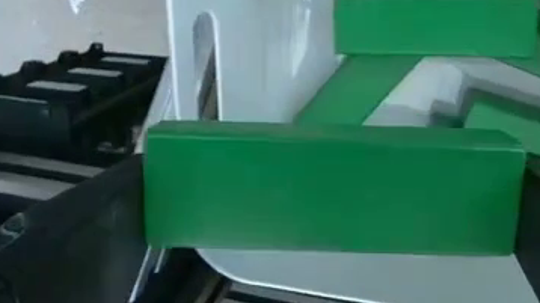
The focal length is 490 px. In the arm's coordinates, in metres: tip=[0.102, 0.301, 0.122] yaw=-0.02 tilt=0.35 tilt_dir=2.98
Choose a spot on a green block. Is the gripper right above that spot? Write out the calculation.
Green block: at (332, 189)
Going straight down, the gripper lands at: (337, 177)
Offset right in the picture ≈ 0.003 m
Offset up in the picture ≈ 0.004 m
Picture right, in the arm's axes = (cos(yaw), sin(yaw)) = (cos(-0.02), sin(-0.02)) = (1.000, -0.020)
Picture up, in the arm's axes = (-sin(yaw), cos(yaw)) = (0.020, 1.000)
Move = offset right × picture right + offset up × picture up = 0.003 × (1.000, -0.020) + 0.004 × (0.020, 1.000) = (0.003, 0.004) m
New position = tip + move = (0.102, 0.301) + (0.003, 0.004) = (0.105, 0.305) m
Length of the move = √(0.003² + 0.004²) = 0.005 m
Lined up (within 0.02 m)? 0.005 < 0.02, so yes
